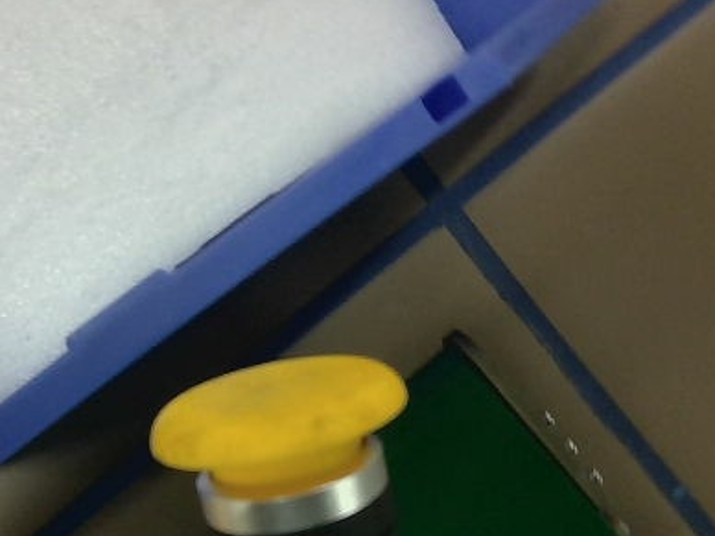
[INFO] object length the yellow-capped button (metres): 0.044
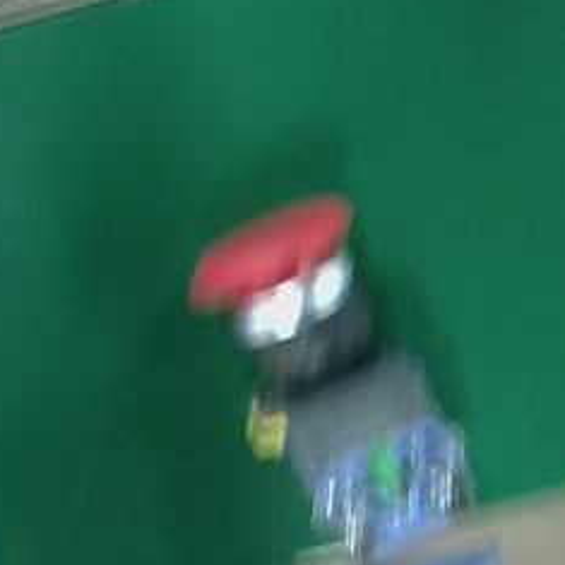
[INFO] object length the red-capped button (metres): 0.047
